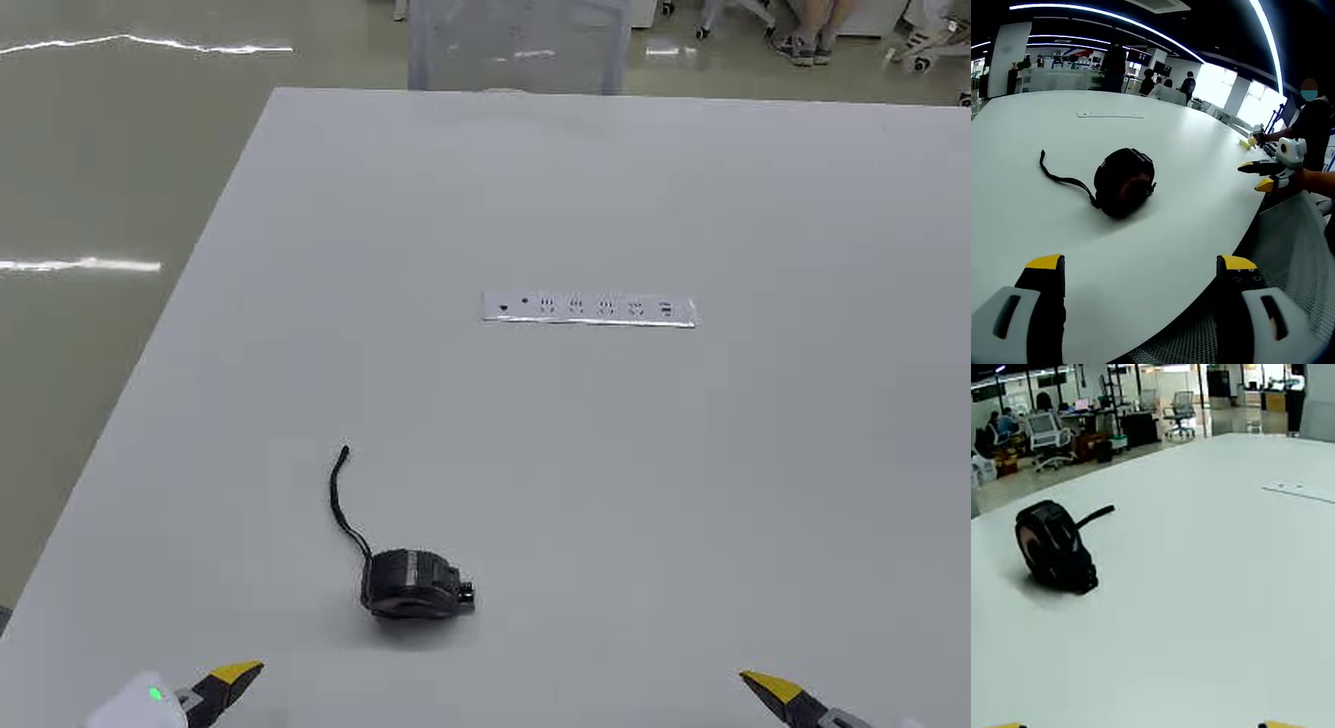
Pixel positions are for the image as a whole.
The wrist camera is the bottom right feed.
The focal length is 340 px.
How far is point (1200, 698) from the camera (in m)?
0.209
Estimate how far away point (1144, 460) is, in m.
0.863
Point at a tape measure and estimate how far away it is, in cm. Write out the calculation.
Position in the image: (1056, 546)
Edge pixels: (1049, 585), (1065, 510)
Span in the image = sqrt((1065 - 1049)^2 + (585 - 510)^2) = 77 px
Actual span ≈ 8.1 cm
Distance from the camera = focal length * actual span / span in the image = 340 * 8.1 / 77 = 35.8 cm
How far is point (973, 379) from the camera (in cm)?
467.6
